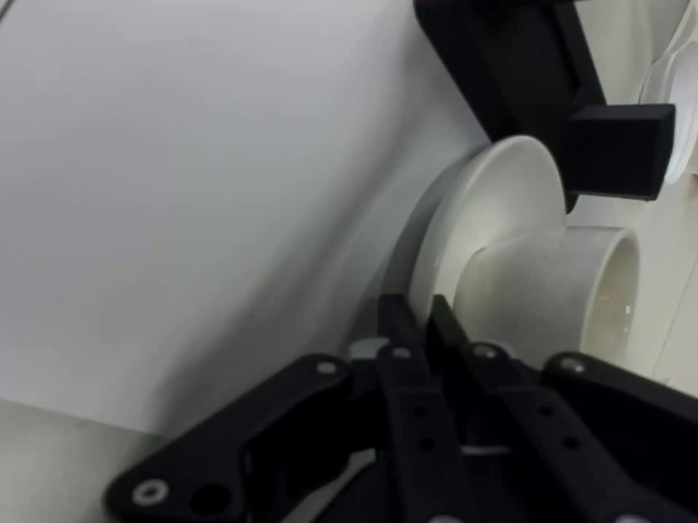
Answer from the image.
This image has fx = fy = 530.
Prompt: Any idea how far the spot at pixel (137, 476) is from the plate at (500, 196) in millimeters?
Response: Roughly 157mm in a straight line.

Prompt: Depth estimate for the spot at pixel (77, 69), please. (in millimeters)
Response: Depth: 100mm.

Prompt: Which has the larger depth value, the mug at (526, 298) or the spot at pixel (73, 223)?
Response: The mug at (526, 298) is further.

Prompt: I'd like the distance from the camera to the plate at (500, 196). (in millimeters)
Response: Somewhere near 200mm.

